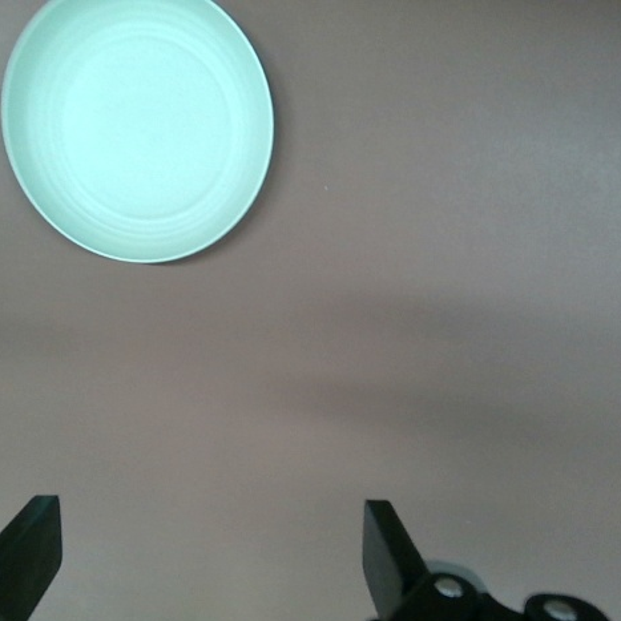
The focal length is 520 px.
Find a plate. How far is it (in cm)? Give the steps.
Pixel: (138, 112)
Endpoints: (3, 130), (273, 130)
Size in the image = 273 - 3 = 270 px
Actual size: about 23.0 cm
Depth = focal length * actual size / size in the image = 520 * 23.0 / 270 = 44.3 cm
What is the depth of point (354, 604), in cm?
56.4
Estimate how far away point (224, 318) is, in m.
0.493
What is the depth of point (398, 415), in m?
0.510
